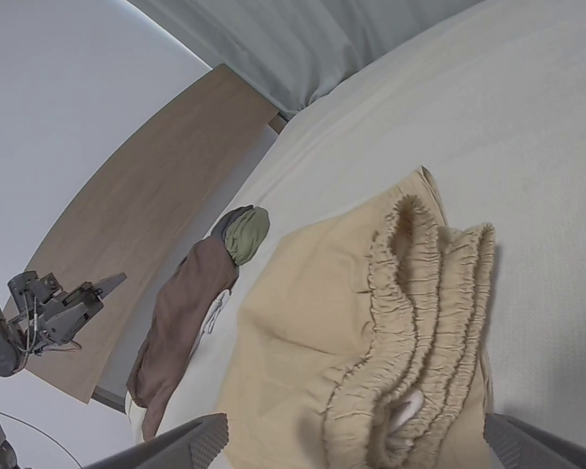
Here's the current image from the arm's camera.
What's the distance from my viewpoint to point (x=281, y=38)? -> Its depth is about 1.151 m.
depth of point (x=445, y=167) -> Approximately 0.231 m.
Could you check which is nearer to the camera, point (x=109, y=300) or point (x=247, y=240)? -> It looks like point (x=247, y=240) is nearer.
